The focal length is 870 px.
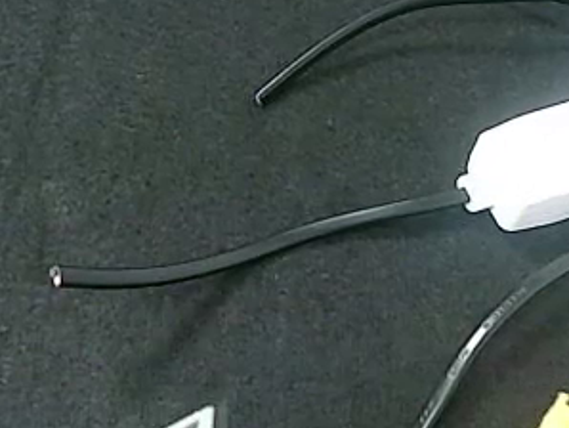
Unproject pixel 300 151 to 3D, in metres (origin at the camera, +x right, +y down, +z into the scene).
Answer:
(0.005, -0.019, 0.266)

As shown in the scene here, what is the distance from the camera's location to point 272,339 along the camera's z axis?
0.233 metres

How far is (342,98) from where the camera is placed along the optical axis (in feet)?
0.913

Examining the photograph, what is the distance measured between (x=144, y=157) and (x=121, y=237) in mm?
28

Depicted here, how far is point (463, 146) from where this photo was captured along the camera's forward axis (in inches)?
10.70

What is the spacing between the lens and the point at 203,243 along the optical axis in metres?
0.247

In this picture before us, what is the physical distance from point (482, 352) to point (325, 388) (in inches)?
1.77

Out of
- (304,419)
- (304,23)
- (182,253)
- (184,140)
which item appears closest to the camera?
(304,419)

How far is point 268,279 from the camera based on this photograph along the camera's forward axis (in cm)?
24.2

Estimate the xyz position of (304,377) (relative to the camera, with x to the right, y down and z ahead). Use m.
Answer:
(0.005, 0.043, 0.228)

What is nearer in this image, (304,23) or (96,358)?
(96,358)

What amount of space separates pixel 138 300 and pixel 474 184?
10.2 centimetres

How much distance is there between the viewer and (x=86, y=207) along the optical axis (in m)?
0.250

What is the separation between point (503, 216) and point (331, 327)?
60mm

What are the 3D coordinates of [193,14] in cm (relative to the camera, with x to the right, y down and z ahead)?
(-3.0, -6.6, 29.2)

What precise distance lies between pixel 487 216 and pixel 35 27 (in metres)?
0.155

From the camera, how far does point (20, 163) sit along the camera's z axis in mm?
256

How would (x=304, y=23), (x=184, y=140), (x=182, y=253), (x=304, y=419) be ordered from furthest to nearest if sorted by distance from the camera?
1. (x=304, y=23)
2. (x=184, y=140)
3. (x=182, y=253)
4. (x=304, y=419)

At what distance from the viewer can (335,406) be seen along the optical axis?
0.225 m

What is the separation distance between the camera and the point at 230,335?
0.233 meters

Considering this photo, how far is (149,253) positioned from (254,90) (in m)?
0.066
